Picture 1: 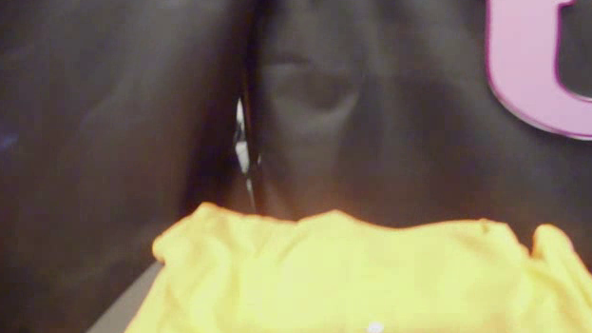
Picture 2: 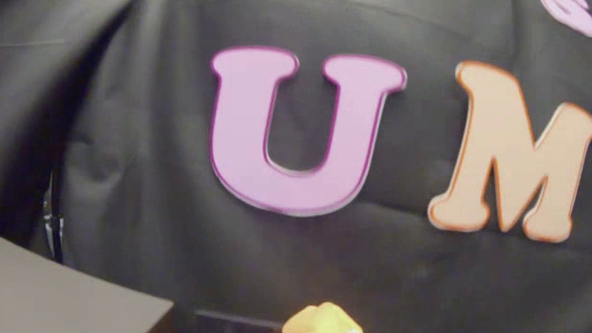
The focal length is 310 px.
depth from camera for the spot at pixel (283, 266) The camera is 49.9 cm from the spot at pixel (283, 266).
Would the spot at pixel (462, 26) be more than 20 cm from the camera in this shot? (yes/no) Yes.
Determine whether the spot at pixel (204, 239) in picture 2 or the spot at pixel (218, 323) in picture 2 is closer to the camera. Going with the spot at pixel (218, 323) in picture 2.
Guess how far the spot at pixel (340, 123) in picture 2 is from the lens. I'd say 46.2 cm.
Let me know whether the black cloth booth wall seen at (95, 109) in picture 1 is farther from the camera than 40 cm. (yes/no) No.
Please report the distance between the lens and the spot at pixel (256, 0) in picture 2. Close to 48.8 cm.
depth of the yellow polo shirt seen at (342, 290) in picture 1 Around 18.0 cm.
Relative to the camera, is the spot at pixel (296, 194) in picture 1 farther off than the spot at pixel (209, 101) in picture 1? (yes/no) Yes.
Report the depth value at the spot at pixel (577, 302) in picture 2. The depth is 41.4 cm.
